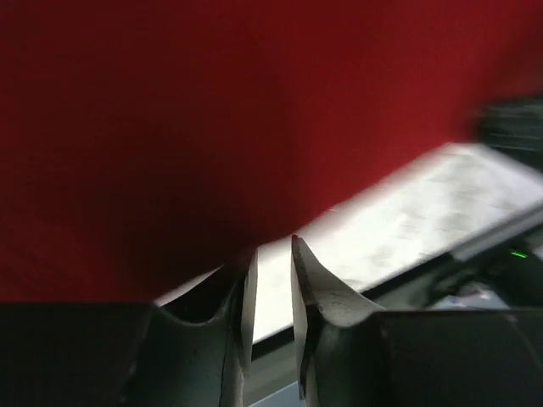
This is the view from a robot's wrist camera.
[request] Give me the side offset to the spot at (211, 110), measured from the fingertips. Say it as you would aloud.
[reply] Left: two centimetres.
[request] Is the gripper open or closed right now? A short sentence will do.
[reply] The gripper is nearly closed, with just a narrow gap between its fingertips.
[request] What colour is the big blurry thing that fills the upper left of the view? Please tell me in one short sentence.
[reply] It is dark red.
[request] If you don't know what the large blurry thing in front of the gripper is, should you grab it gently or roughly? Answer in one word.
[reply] Gently
